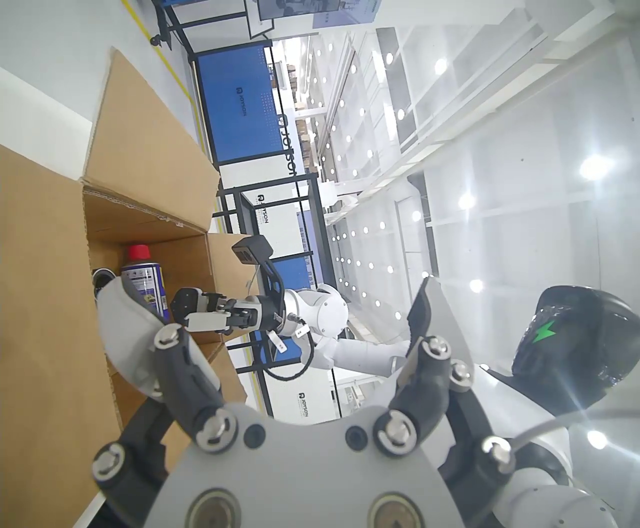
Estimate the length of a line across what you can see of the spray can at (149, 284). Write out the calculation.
Real size ≈ 14.3 cm
Opposite edges: (128, 249), (168, 315)
Size in pixels = √((168 − 128)² + (315 − 249)²) = 77 px
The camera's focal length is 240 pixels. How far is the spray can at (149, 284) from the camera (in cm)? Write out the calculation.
Depth = focal length × real size ÷ size in pixels = 240 × 14.3 ÷ 77 = 44.6 cm
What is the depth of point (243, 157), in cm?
336.6
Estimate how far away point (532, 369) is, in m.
0.431
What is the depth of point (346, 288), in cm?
720.4
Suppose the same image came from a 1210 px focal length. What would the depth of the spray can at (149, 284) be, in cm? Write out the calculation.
Depth = focal length × real size ÷ size in pixels = 1210 × 14.3 ÷ 77 = 224.7 cm
